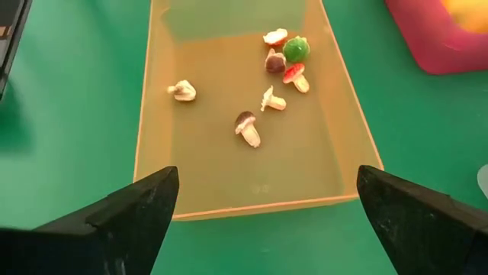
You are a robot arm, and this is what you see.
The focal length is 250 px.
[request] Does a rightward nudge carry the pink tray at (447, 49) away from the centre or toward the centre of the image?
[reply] away from the centre
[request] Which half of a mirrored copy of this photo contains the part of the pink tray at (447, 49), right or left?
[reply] left
